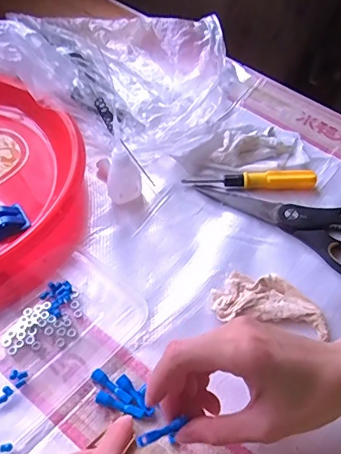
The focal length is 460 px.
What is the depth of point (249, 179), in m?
0.49
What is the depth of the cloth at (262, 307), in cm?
40.7
